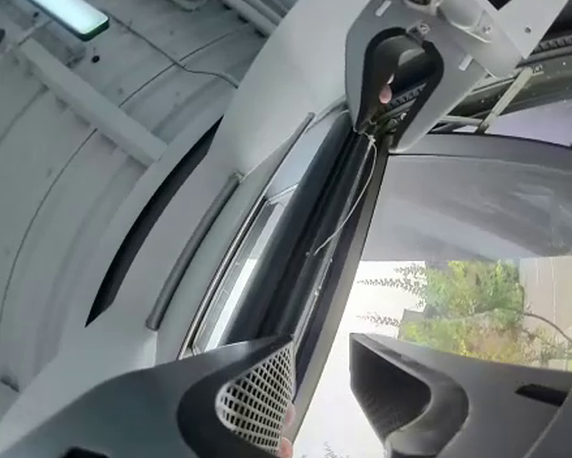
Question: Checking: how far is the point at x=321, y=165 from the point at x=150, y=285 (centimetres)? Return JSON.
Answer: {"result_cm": 79.3}

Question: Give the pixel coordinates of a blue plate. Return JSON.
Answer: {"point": null}

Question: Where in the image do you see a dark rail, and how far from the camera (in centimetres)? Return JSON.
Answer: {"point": [340, 215], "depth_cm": 27.0}

